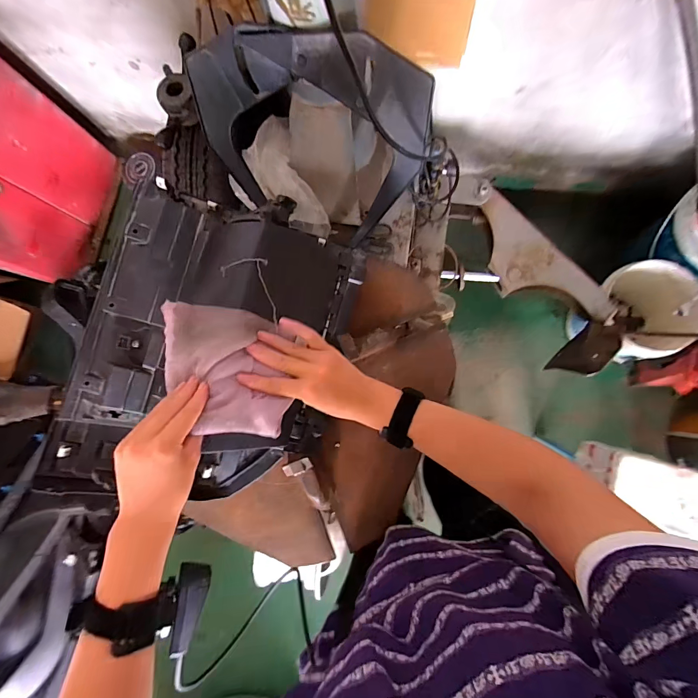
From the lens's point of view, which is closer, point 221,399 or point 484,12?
point 221,399

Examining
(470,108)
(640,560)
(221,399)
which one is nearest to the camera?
(640,560)

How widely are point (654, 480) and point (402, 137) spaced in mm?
843

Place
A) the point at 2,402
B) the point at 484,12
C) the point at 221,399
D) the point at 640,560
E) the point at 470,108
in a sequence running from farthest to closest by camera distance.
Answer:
the point at 2,402
the point at 470,108
the point at 484,12
the point at 221,399
the point at 640,560

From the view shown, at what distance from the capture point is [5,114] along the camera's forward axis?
1.06 meters

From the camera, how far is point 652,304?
1.10 meters

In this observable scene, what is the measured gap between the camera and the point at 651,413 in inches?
43.97

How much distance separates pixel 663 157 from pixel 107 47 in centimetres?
157.0

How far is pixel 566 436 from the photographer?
3.631 ft

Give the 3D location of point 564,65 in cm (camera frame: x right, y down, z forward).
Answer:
(48.7, -64.3, 81.9)

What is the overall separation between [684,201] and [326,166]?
0.92 m

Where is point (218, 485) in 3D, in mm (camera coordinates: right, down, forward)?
(-214, 224, 592)

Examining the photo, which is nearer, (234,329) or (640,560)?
(640,560)

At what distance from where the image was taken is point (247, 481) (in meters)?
0.60

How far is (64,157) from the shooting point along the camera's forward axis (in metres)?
1.25

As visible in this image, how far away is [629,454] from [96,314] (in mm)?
1018

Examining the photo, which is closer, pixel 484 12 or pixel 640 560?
pixel 640 560

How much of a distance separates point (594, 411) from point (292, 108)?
1111 mm

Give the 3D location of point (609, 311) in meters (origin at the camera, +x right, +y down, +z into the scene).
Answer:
(0.651, -0.094, 0.906)

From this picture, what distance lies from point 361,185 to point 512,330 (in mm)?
678

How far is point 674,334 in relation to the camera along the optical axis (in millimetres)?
1022

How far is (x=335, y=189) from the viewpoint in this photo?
0.78 m

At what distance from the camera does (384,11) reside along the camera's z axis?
2.224 ft
